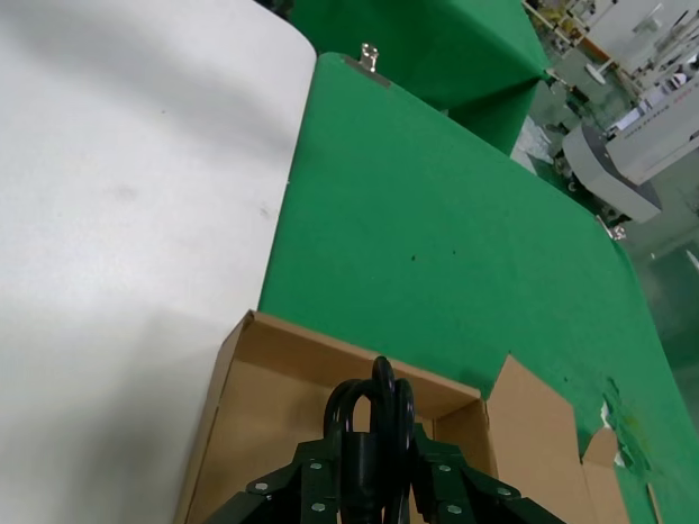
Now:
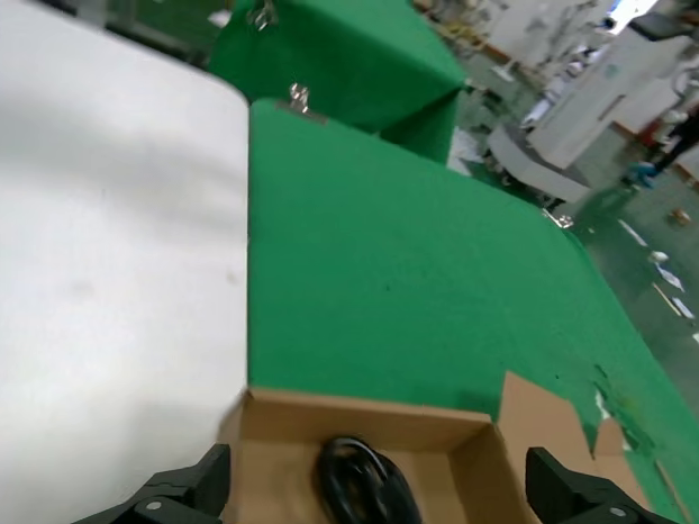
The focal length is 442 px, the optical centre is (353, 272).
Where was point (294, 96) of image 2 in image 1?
[365, 55]
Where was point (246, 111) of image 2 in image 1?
[314, 61]
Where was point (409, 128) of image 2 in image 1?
[479, 111]
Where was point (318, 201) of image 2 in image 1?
[364, 160]
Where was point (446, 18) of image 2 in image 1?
[548, 4]
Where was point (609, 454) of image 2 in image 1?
[598, 463]
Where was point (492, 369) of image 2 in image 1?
[500, 356]
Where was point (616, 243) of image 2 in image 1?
[677, 273]
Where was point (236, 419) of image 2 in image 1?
[235, 337]
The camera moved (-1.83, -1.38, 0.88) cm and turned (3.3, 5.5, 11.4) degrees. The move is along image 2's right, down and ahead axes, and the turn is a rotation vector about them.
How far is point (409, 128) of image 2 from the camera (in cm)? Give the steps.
In image 1: (479, 111)
Lens distortion: small
Without the rotation = (479, 111) rotated by (-3.3, -5.5, -11.4) degrees = (402, 125)
Parallax in x = 402 - 409 = -7 px, too small to triangulate
Depth by eye ≈ 124.3 cm
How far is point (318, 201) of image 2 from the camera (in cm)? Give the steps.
In image 1: (364, 160)
Lens distortion: small
Without the rotation = (364, 160) rotated by (-3.3, -5.5, -11.4) degrees = (302, 190)
Parallax in x = 302 - 318 = -16 px
Pixels from centre = 302 - 353 = -51 px
Depth = (focal length · move right - pixels from centre · move ahead) / parallax = (442 · (-1.83) - (-51) · 0.88) / (-16) = (-808.86 - (-44.88)) / (-16) = -763.98 / (-16) = 47.7 cm
